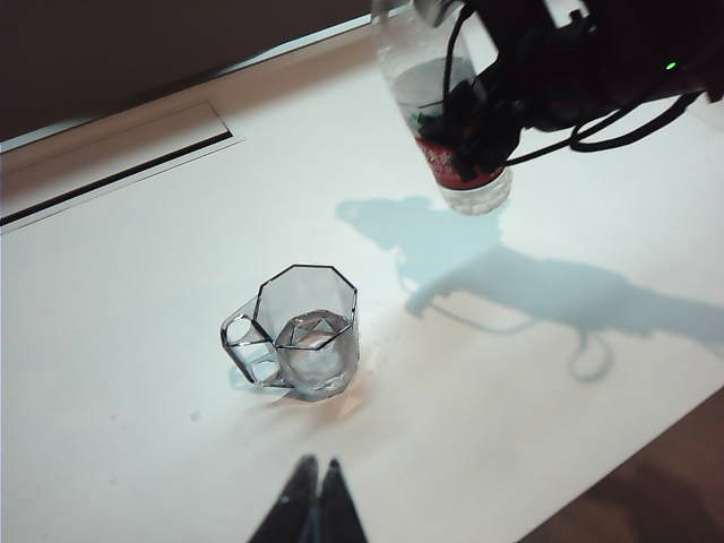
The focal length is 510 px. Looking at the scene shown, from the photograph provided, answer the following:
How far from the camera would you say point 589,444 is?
42.1 cm

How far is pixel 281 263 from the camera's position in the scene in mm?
552

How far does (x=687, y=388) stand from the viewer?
44.5 centimetres

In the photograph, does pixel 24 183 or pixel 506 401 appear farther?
pixel 24 183

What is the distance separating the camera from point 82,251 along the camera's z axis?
1.885ft

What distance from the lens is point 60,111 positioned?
679 mm

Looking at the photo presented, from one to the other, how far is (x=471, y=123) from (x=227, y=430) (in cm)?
31.8

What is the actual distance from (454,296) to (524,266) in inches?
3.29

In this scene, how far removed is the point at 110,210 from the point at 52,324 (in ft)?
0.513

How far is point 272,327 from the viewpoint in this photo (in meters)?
0.428

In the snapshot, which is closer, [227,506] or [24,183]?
[227,506]

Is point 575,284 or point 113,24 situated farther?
point 113,24

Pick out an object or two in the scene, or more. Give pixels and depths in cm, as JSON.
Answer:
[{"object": "bottle", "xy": [421, 86], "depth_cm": 35.5}, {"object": "mug", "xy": [296, 333], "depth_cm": 47.7}]

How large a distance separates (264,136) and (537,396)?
0.472 metres

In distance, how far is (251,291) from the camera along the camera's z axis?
531 mm

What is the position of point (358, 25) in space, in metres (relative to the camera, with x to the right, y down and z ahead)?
(-0.022, -0.407, 0.847)

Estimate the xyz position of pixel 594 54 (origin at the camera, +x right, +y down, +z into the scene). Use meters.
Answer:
(0.124, -0.122, 0.288)

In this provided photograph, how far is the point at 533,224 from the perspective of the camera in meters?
0.567
